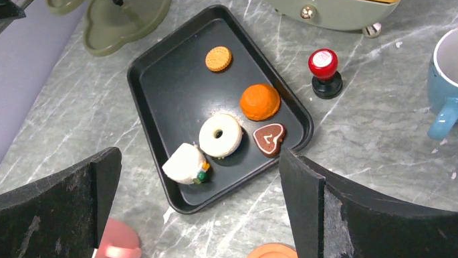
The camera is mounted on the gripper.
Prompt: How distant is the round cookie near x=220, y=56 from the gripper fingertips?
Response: 0.392 m

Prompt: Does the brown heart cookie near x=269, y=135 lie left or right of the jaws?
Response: Right

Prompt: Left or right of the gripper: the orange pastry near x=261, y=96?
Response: Right

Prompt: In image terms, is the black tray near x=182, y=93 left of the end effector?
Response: Yes

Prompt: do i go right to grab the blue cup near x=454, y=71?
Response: Yes

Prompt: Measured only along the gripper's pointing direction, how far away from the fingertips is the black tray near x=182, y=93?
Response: 0.300 m

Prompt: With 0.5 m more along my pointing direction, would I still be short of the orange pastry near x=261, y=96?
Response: No

